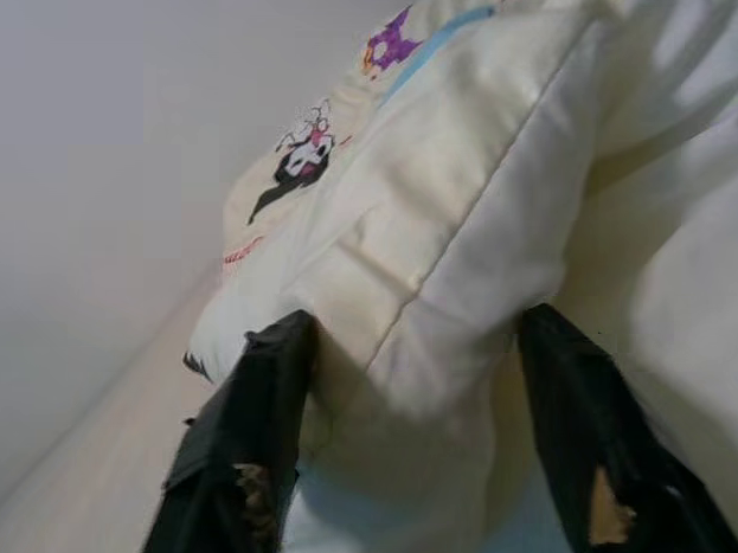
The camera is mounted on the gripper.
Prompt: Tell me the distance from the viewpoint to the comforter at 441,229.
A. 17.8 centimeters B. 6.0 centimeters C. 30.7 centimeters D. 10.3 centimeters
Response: D

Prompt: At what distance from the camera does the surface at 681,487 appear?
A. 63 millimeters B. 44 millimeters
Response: A

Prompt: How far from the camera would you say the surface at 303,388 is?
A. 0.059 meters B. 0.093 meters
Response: B

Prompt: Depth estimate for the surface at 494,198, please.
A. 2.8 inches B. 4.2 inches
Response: B

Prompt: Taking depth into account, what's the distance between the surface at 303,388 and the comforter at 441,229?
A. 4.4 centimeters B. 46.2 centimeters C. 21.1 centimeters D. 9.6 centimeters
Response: A

